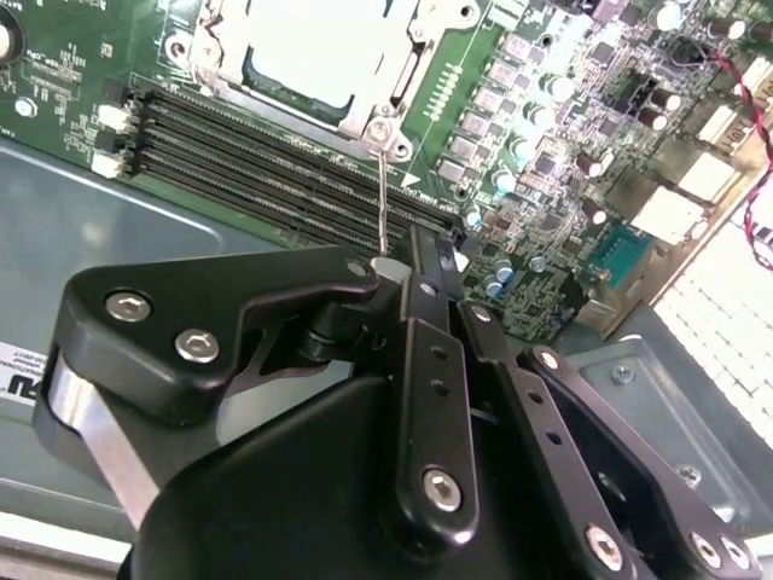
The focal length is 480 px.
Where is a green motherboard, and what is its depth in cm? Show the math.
Pixel: (562, 135)
Edges: (94, 170), (738, 170)
Size in pixels = 738 − 94 = 644 px
True size ≈ 24.5 cm
Distance = focal length × true size ÷ size in pixels = 480 × 24.5 ÷ 644 = 18.3 cm
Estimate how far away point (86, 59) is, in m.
0.183
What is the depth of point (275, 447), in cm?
6.6
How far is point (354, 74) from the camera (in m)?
0.179
